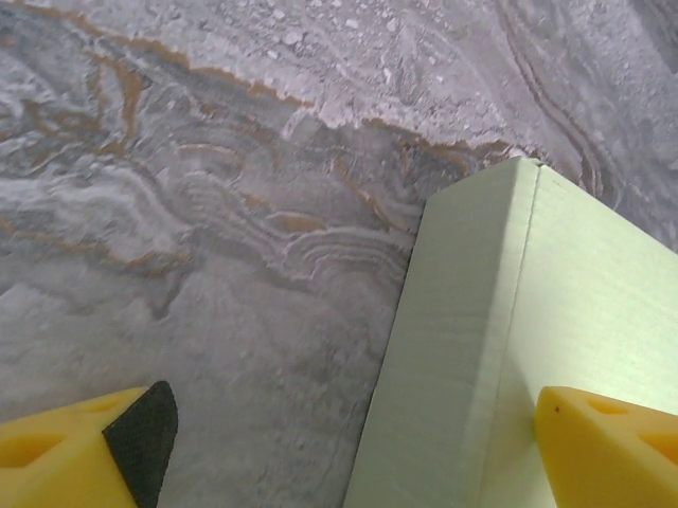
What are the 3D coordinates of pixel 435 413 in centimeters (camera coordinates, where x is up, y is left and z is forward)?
(-3.6, -2.1, 9.4)

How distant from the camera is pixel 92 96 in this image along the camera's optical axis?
0.319ft

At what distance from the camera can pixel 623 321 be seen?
11.1 centimetres

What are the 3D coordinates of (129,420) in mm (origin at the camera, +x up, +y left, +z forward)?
(-31, 40, 77)

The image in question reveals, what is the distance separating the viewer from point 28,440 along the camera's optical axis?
2.79 inches

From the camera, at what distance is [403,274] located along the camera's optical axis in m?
0.130

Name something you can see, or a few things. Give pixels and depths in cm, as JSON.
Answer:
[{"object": "box", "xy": [550, 319], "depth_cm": 9.7}]

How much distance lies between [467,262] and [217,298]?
0.063 m

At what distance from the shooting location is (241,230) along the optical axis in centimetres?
10.9

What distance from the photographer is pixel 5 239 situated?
87 mm

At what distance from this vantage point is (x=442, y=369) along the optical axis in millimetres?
97

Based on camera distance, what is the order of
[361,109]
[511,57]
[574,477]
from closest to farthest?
[574,477] → [361,109] → [511,57]

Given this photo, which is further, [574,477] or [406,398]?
[406,398]

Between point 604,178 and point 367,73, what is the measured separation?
122mm

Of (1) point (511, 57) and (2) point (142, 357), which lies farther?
(1) point (511, 57)

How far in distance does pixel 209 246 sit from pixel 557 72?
0.537ft

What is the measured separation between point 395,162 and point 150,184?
7.3 cm

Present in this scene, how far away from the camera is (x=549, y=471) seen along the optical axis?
0.087m
